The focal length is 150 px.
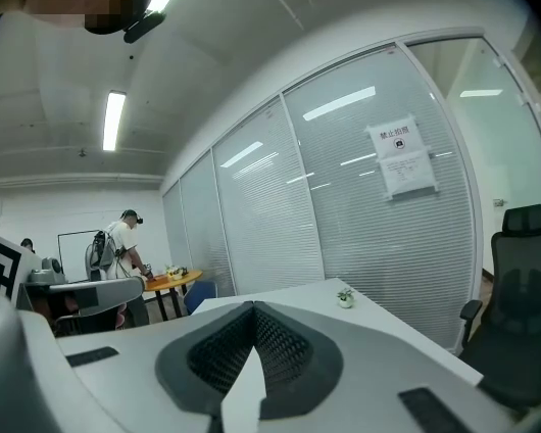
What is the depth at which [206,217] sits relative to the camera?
6.911ft

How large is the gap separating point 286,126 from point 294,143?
0.654 feet

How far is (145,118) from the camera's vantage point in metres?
2.327

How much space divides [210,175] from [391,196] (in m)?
1.991

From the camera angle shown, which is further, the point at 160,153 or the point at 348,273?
the point at 160,153

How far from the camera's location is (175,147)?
9.147ft

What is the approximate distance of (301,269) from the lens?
126.7 centimetres

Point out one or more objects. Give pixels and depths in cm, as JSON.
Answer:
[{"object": "orange table", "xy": [170, 277], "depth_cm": 175.3}]

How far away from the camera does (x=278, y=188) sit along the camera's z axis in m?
1.374

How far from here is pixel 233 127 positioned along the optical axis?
1.668 metres

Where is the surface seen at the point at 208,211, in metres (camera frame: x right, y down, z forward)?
(-0.865, -0.073, 2.068)

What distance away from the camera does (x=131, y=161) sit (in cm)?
298.3

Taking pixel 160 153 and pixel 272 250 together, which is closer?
pixel 272 250

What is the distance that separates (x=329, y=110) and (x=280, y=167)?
61.4cm

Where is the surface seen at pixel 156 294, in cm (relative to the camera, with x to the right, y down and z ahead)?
(-177.1, 120.9, 186.3)

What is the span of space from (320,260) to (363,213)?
474 mm

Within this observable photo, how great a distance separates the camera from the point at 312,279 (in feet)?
3.948

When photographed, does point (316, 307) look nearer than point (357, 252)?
Yes
